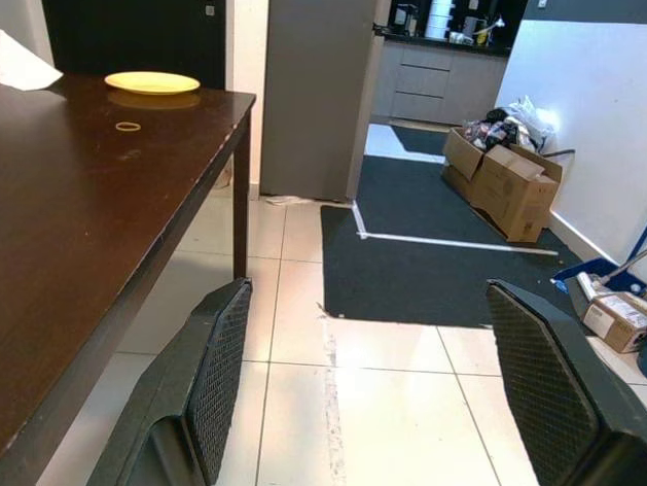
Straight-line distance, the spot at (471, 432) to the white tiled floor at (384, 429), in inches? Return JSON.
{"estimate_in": 9}

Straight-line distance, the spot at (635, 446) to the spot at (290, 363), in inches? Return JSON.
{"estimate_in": 44}

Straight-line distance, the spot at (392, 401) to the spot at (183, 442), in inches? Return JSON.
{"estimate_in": 42}

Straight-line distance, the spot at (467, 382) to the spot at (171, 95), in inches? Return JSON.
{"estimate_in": 42}

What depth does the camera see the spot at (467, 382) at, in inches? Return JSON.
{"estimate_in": 45}

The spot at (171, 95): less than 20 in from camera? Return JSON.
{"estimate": false}

